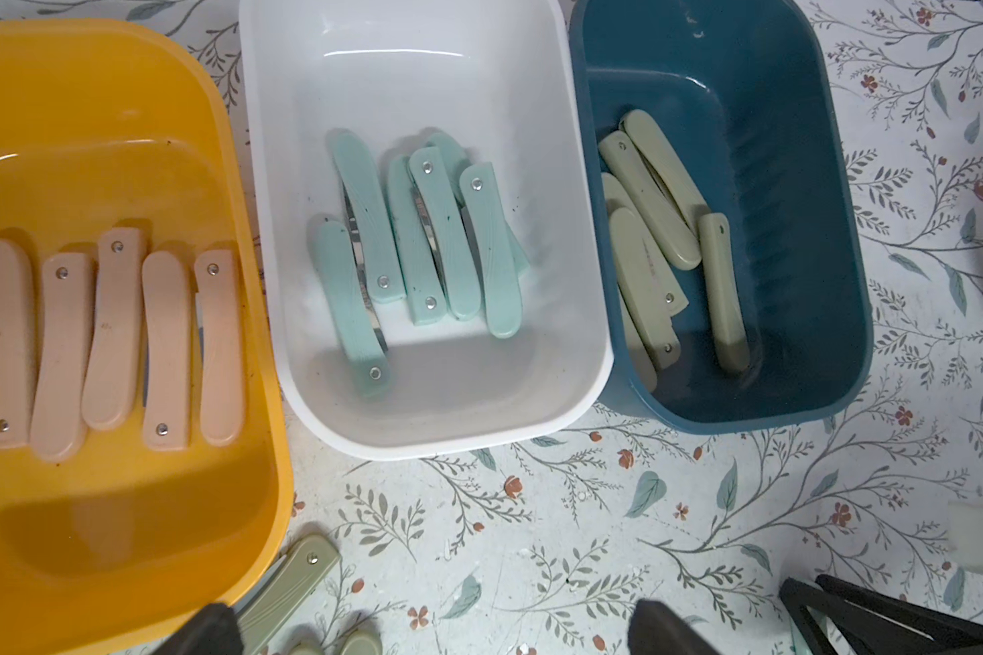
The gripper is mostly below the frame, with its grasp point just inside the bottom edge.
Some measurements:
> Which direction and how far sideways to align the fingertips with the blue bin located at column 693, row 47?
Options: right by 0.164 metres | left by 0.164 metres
right by 0.164 metres
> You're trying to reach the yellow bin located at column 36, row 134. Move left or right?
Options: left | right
left
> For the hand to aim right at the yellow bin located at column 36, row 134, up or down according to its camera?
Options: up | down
up
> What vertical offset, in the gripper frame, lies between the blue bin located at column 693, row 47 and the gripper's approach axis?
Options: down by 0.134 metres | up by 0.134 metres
up by 0.134 metres
